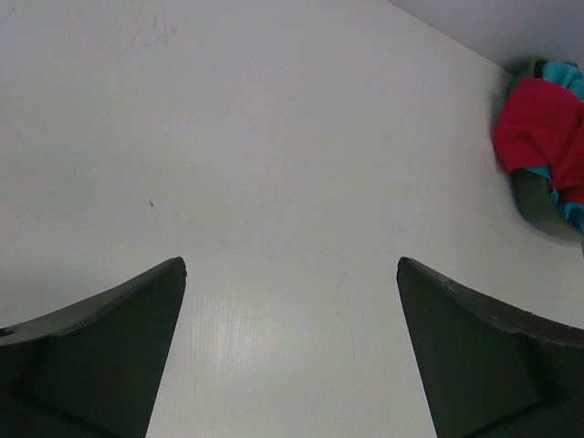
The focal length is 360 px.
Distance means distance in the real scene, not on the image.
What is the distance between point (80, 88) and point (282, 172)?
220 mm

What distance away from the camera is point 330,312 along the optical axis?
40.5 cm

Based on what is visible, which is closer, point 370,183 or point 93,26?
point 93,26

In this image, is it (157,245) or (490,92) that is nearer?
(157,245)

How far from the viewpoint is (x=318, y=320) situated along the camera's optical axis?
0.396 m

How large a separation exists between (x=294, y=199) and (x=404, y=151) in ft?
0.696

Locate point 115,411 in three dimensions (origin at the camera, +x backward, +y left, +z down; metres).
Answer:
(-0.092, 0.045, 0.048)

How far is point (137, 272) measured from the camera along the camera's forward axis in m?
0.325

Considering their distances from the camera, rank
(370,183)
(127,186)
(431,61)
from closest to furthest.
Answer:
(127,186) < (370,183) < (431,61)

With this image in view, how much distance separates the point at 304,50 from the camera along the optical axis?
0.479 meters

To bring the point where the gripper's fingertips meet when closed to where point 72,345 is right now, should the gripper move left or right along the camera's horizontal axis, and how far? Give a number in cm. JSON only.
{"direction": "left", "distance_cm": 4.4}

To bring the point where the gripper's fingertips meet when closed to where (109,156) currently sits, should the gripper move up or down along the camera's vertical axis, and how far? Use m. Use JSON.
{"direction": "up", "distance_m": 0.085}

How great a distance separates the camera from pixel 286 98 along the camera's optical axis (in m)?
0.447

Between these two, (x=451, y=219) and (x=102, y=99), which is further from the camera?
(x=451, y=219)

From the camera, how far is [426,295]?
11.6 cm

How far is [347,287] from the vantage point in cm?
42.3

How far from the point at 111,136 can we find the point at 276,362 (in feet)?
0.909

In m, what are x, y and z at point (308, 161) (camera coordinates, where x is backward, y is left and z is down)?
(-0.440, -0.023, -0.082)

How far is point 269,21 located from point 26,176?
1.125ft

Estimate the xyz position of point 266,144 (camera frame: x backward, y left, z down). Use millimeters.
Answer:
(-419, 27, -97)

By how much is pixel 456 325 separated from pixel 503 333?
0.069ft

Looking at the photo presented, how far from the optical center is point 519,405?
0.224ft

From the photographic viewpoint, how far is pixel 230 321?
353 millimetres

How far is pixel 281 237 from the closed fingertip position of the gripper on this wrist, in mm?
250

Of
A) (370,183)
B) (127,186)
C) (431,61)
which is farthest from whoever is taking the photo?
(431,61)

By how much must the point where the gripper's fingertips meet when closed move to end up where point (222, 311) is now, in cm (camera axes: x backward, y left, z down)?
(-20.2, 6.5, 6.6)
